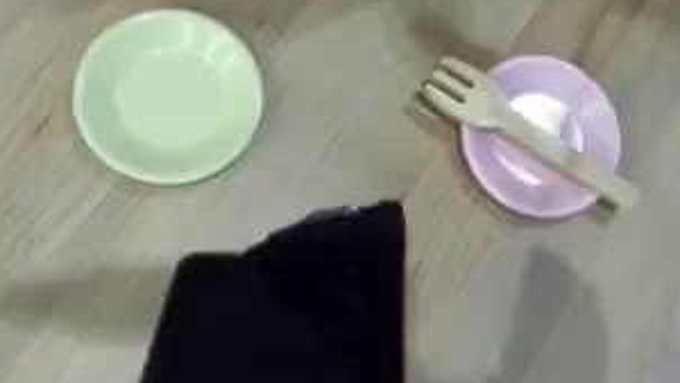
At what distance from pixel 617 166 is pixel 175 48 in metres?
0.217

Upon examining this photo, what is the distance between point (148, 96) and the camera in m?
0.371

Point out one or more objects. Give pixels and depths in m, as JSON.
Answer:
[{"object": "pink plate", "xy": [488, 162], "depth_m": 0.379}, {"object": "fork", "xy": [529, 132], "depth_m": 0.376}]

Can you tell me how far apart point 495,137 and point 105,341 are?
0.193m

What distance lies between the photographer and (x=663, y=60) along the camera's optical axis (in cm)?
41.2

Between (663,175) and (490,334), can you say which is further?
(663,175)

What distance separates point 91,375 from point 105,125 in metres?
0.104

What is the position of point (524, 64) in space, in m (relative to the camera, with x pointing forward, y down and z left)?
(0.390, -0.061, -0.089)

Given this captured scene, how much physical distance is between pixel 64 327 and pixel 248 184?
9.5 cm

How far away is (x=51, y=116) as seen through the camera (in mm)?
369

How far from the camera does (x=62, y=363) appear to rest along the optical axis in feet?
1.148

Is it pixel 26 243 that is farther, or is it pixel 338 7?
pixel 338 7

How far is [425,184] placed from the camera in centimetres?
38.3

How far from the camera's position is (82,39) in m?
0.377

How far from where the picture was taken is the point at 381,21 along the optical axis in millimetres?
397

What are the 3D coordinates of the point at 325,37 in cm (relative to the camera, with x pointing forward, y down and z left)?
(39.2, -7.3, 0.7)

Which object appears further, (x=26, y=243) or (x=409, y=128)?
(x=409, y=128)

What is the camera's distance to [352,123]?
385mm
